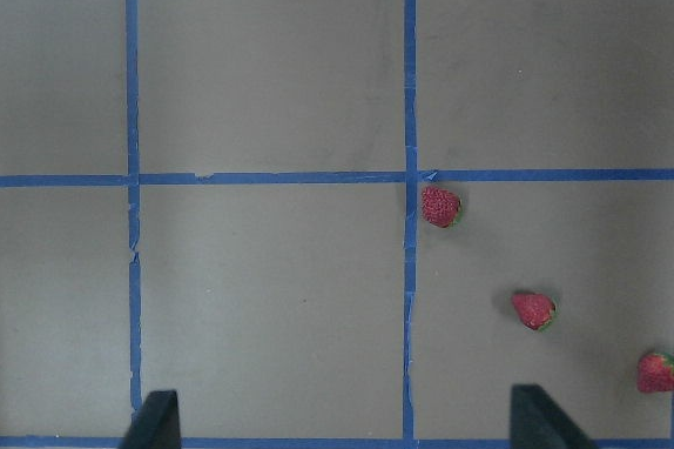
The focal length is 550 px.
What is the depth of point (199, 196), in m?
0.482
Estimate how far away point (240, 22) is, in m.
0.474
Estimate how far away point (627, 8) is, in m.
0.466
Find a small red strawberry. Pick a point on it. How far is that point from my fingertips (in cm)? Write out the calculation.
Where the fingertips would meet: at (341, 400), depth ≈ 16.0 cm
Small red strawberry: at (654, 366), depth ≈ 46.3 cm
Ahead = object depth − fingertip depth = 46.3 − 16.0 = 30.3 cm
Right of the fingertips ≈ 29.1 cm
Down from the fingertips ≈ 8.1 cm
Straight-line distance = √(ahead² + right² + down²) = √(30.3² + 29.1² + 8.1²) = 42.8 cm
